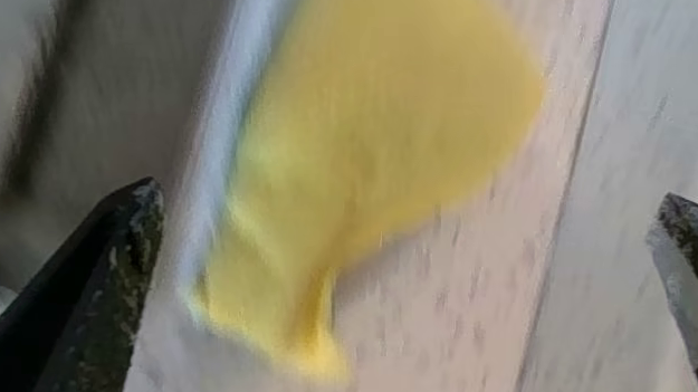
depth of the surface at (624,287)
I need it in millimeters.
180 mm
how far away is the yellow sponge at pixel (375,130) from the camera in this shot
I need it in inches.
5.5 in
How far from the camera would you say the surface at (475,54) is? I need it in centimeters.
15.5 cm
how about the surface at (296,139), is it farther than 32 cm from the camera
No
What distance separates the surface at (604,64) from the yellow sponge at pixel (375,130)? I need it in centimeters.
9.6 cm
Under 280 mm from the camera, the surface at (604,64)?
Yes
